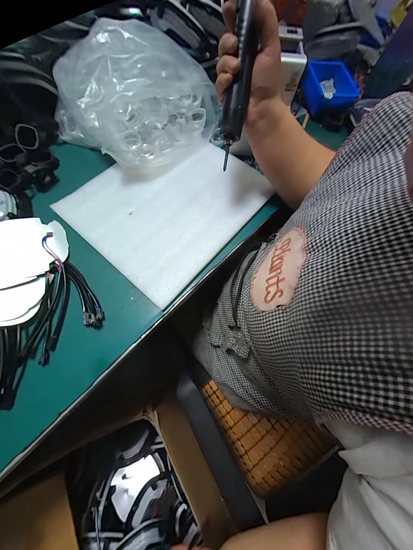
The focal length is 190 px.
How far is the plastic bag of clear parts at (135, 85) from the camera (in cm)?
38.1
